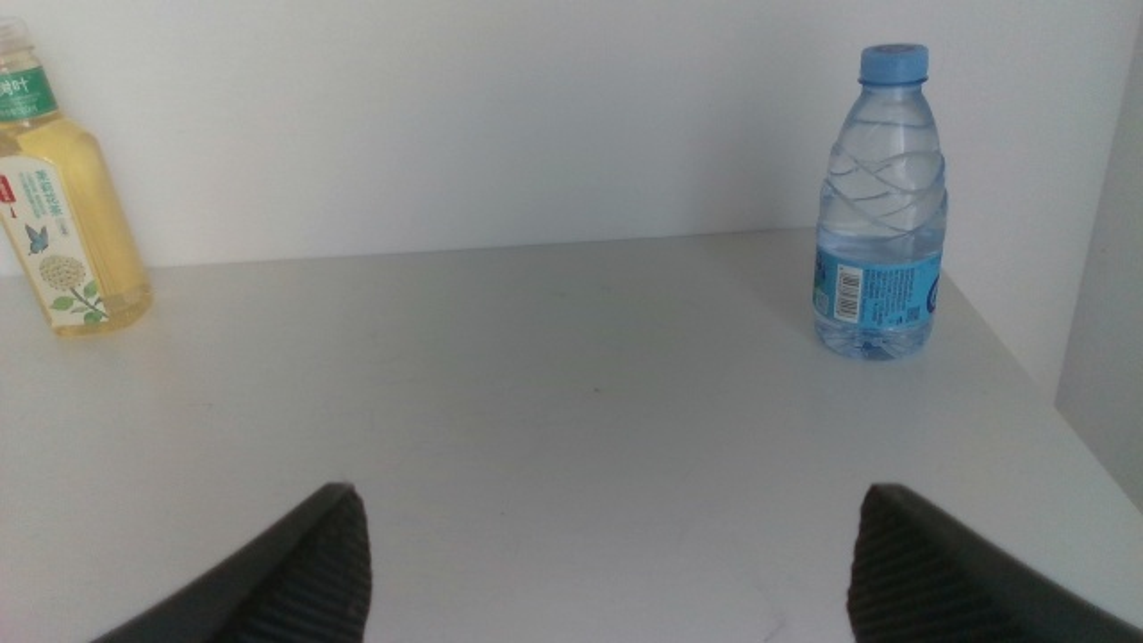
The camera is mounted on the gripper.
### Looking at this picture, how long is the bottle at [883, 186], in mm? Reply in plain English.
Maybe 162 mm.

